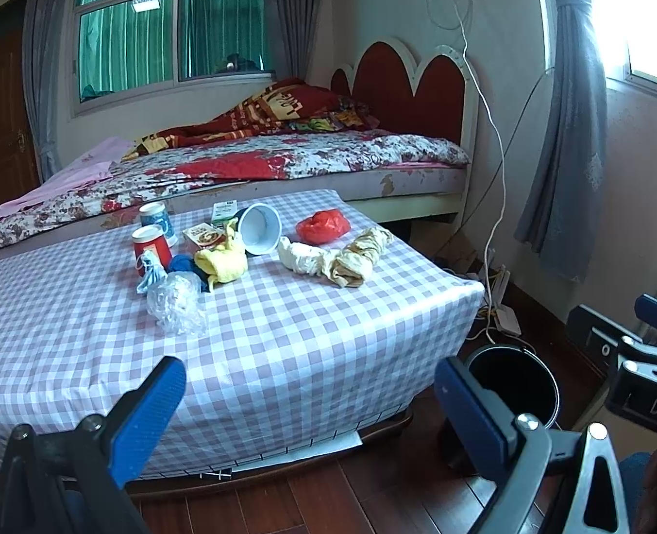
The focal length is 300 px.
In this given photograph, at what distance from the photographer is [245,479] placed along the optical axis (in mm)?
448

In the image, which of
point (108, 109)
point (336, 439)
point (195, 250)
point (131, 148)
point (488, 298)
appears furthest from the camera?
point (108, 109)

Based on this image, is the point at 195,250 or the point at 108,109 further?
the point at 108,109

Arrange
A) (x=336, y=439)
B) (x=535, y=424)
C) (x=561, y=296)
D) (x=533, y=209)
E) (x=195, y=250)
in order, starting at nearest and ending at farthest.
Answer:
(x=535, y=424)
(x=195, y=250)
(x=336, y=439)
(x=533, y=209)
(x=561, y=296)

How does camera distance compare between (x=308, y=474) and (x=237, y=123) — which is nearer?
(x=308, y=474)

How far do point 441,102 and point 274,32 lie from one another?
140.4 centimetres

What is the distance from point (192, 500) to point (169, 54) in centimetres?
247.9

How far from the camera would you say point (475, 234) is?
1224 millimetres

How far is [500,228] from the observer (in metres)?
1.09

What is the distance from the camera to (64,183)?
0.76 m

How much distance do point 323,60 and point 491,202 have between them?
1.74 meters

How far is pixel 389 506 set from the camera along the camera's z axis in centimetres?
46.8

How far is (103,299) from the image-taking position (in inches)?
14.48

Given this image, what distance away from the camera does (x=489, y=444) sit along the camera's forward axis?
6.8 cm

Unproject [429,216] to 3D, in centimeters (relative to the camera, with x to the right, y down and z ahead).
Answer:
(43.9, -21.9, 122.5)

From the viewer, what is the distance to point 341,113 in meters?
1.53

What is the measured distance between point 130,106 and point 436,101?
194.4 cm

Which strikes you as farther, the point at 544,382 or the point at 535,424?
the point at 544,382

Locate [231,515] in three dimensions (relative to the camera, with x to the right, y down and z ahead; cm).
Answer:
(-19.0, 51.4, 42.9)

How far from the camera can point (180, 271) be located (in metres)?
0.35

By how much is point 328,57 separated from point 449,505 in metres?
2.64

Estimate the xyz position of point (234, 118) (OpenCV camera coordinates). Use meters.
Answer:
(-0.563, -0.923, 1.606)

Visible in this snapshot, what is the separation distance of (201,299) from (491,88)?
4.152 feet
